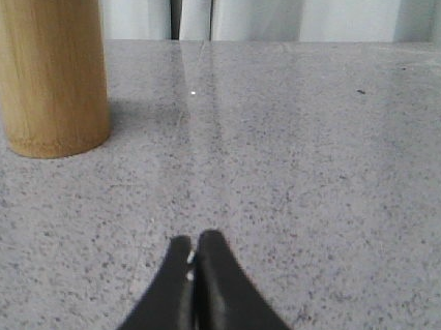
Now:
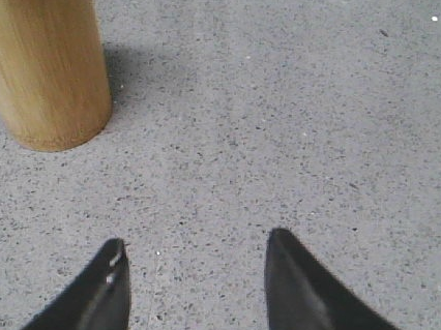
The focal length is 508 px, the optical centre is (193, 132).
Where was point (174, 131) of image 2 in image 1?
[168, 146]
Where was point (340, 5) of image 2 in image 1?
[320, 78]
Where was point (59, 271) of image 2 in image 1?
[46, 234]
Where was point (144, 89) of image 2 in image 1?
[141, 122]
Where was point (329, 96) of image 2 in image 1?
[315, 126]
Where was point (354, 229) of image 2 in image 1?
[347, 204]
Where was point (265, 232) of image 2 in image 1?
[257, 207]
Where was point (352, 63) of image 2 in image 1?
[334, 108]
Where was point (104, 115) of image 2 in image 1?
[102, 130]
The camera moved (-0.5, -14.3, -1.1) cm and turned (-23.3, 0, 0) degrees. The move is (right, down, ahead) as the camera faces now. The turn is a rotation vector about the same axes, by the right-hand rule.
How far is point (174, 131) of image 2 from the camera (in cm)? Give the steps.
Match in image 1: (168, 146)
Lens distortion: small
With the camera's turn undone = (168, 146) rotated by (23.3, 0, 0) degrees = (166, -70)
Parallax in y = -70 - 131 = -201 px
Pixels from centre = -70 - 132 = -202 px
Depth = (focal length * move down - pixels from centre * move ahead) / parallax = (508 * (-14.3) - (-202) * (-1.1)) / (-201) = (-7264.4 - 222.2) / (-201) = -7486.6 / (-201) = 37.2 cm
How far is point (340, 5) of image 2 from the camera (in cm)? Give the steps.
Match in image 1: (320, 78)
Lens distortion: small
With the camera's turn undone = (320, 78) rotated by (23.3, 0, 0) degrees = (338, -154)
Parallax in y = -154 - 5 = -159 px
Pixels from centre = -154 - 132 = -286 px
Depth = (focal length * move down - pixels from centre * move ahead) / parallax = (508 * (-14.3) - (-286) * (-1.1)) / (-159) = (-7264.4 - 314.6) / (-159) = -7579 / (-159) = 47.7 cm
